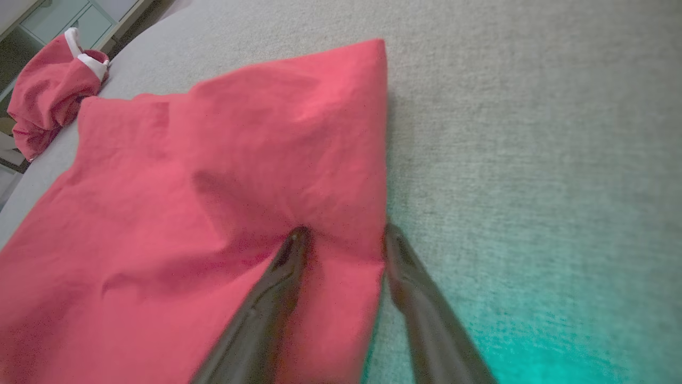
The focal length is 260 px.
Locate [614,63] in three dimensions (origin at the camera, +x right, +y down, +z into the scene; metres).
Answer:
(0.094, -0.052, 0.085)

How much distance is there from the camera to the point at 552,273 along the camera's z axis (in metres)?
0.073

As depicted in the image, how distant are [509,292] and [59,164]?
0.410 metres

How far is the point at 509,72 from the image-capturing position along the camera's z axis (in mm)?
98

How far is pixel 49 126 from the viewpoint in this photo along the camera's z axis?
30.5 centimetres

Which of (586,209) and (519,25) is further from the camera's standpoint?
(519,25)

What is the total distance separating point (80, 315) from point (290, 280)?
116mm

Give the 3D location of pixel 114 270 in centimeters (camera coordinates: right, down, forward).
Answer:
(-10.3, 2.6, 11.6)

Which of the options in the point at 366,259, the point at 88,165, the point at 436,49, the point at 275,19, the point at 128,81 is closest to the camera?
the point at 366,259

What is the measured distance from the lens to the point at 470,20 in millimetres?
116

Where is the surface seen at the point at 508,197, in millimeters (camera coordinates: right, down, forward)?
(54, -5, 84)

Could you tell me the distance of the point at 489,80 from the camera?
10.1 centimetres

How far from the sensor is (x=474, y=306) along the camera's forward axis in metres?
0.079

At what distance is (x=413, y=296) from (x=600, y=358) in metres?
0.049

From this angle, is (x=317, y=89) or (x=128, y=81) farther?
(x=128, y=81)

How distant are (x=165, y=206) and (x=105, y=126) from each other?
7.6cm

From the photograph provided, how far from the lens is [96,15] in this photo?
5.136 ft

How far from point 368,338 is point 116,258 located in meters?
0.120

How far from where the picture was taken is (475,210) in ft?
0.286

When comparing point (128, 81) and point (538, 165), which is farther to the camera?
point (128, 81)

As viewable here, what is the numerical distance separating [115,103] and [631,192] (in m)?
0.236

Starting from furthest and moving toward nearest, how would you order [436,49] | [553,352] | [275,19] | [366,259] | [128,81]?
[128,81], [275,19], [436,49], [366,259], [553,352]

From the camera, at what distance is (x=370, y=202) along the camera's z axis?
3.59 inches
